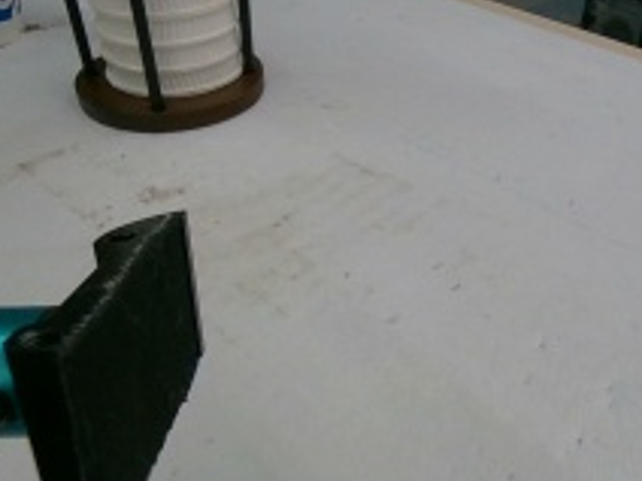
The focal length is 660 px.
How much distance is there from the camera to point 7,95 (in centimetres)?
40.9

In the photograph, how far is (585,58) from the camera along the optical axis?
447 millimetres

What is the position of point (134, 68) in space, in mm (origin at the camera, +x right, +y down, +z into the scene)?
(-98, -91, 368)

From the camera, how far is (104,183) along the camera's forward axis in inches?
12.99

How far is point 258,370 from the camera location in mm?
230

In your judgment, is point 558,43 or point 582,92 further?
point 558,43

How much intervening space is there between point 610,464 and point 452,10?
417mm

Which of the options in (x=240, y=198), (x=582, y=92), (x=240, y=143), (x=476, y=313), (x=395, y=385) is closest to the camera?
(x=395, y=385)

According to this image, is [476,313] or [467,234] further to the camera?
[467,234]

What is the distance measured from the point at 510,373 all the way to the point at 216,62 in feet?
0.800

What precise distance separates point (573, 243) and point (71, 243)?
21.7cm

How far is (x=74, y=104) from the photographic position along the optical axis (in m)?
0.398

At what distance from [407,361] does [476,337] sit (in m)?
0.029

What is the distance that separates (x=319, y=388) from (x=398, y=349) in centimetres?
3.3

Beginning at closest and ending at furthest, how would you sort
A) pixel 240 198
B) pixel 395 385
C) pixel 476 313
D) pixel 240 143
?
pixel 395 385, pixel 476 313, pixel 240 198, pixel 240 143

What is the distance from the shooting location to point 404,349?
23.5 centimetres

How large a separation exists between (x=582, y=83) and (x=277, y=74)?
0.640 feet

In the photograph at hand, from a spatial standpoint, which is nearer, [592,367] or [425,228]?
[592,367]

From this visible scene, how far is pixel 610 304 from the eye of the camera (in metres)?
0.250

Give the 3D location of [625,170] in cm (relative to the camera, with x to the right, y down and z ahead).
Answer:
(15.7, -3.6, 33.0)

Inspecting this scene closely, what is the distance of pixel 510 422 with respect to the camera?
0.207m

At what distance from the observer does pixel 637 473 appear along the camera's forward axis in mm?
190

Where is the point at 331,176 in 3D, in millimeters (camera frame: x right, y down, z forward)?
(6, -31, 330)
